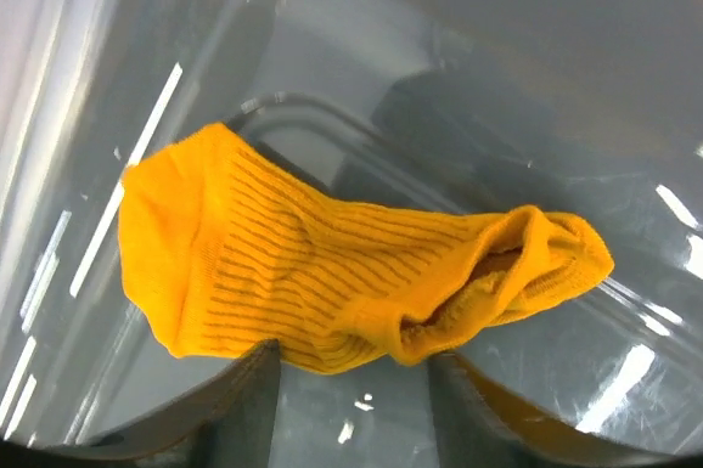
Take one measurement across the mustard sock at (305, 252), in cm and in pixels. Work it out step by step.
Physical size ≈ 14.0 cm
Endpoints: (118, 230), (594, 286)
Size in pixels = √((594 - 118)² + (286 - 230)²) = 479 px
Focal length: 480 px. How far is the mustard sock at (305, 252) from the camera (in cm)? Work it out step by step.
Distance = focal length · physical size / size in pixels = 480 · 14.0 / 479 = 14.0 cm
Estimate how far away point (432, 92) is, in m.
0.134
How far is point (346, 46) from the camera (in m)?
0.136
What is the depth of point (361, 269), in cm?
13.6
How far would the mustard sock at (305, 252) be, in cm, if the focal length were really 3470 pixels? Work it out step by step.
Distance = focal length · physical size / size in pixels = 3470 · 14.0 / 479 = 101.4 cm
